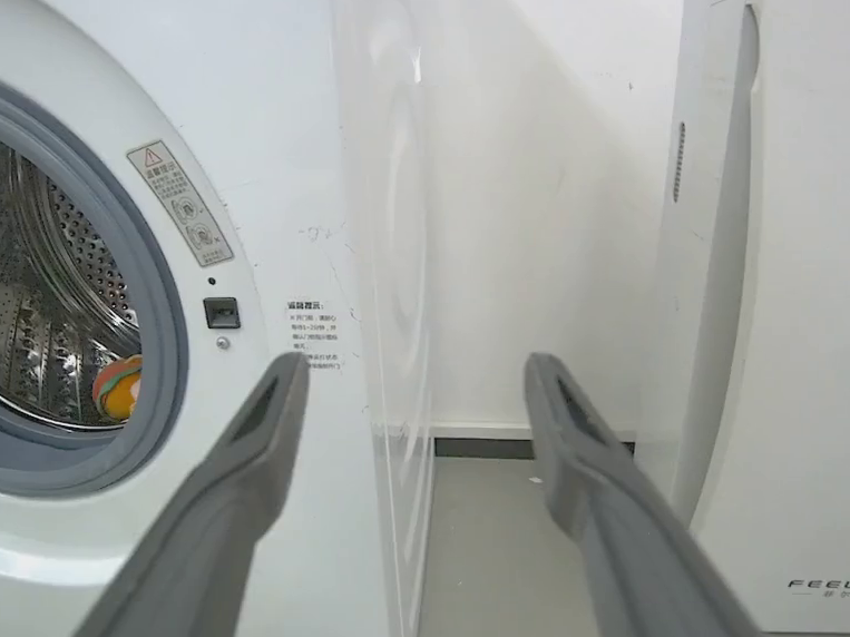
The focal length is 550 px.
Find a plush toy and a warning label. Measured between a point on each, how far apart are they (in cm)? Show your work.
Plush toy: pixel (119, 380), depth: about 62.4 cm
Warning label: pixel (154, 160), depth: about 33.8 cm
Difference across the image: about 23.3 cm
Depth difference = 62.4 - 33.8 = 28.6 cm
Total distance = sqrt(difference across the image^2 + depth difference^2) = sqrt(23.3^2 + 28.6^2) = 36.9 cm
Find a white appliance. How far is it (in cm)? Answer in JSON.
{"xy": [55, 144], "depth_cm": 34.0}
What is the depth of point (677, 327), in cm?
59.0
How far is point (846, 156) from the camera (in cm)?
41.3
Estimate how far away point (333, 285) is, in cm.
33.5
